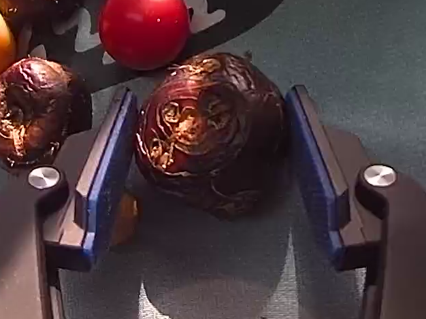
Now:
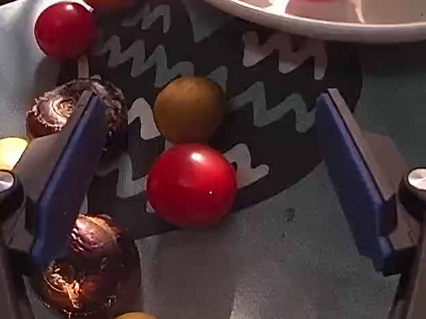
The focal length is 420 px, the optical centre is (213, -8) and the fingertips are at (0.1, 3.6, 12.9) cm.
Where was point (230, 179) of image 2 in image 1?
[182, 14]
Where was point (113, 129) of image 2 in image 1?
out of view
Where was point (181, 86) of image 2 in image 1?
out of view
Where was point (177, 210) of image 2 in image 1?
[126, 45]
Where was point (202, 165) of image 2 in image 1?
out of view
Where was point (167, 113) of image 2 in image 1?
out of view
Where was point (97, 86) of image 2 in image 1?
out of view
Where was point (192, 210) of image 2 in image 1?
[142, 44]
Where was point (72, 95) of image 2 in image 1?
out of view
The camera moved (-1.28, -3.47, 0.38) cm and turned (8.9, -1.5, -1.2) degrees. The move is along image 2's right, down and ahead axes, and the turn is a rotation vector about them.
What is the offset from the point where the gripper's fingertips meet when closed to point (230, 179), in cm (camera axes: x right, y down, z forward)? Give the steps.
Match in image 1: (182, 14)
Lens distortion: too large to triangulate
Estimated depth: about 12.9 cm
Right of the camera: about 0.6 cm
Down from the camera: about 6.2 cm
Offset = (right, down, depth) - fingertips = (0.6, 6.2, 12.9) - (0.1, 3.6, 12.9) = (0.5, 2.6, 0.0) cm
Would the fingertips close on that exact spot? no
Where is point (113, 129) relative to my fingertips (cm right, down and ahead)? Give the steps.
Match in image 1: out of view, so can't triangulate
Estimated depth: about 15.5 cm
Right of the camera: about -3.9 cm
Down from the camera: about 5.4 cm
Offset = (right, down, depth) - fingertips = (-3.9, 5.4, 15.5) - (0.1, 3.6, 12.9) = (-4.0, 1.8, 2.6) cm
Would the fingertips close on that exact spot? no
